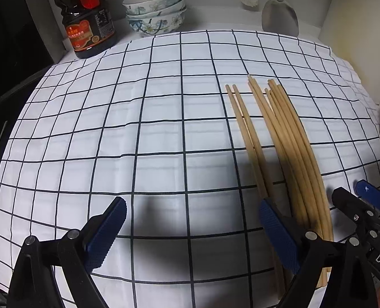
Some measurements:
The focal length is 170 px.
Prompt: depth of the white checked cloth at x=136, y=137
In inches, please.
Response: 6.9 inches from the camera.

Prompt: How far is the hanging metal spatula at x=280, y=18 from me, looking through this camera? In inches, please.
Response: It's 9.2 inches away.

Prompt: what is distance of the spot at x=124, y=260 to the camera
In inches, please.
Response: The camera is 4.6 inches from the spot at x=124, y=260.

